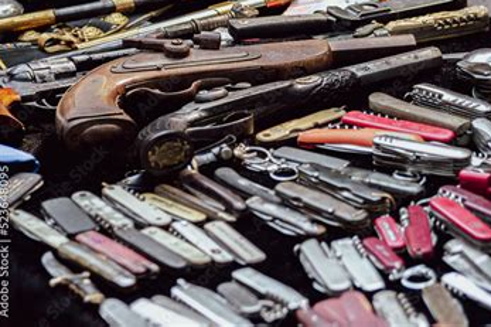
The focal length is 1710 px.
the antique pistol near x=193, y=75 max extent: 0.33 m.
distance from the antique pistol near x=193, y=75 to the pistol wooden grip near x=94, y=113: 0.12 m.
